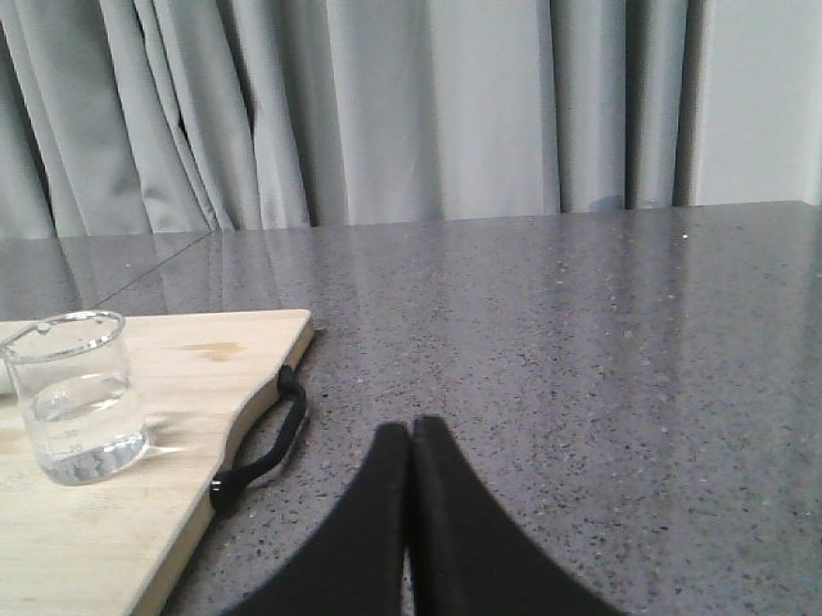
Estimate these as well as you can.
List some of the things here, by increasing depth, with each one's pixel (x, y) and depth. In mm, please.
wooden board: [120, 544], 227 mm
clear glass cup: [69, 372], 261 mm
gray curtain: [117, 116], 754 mm

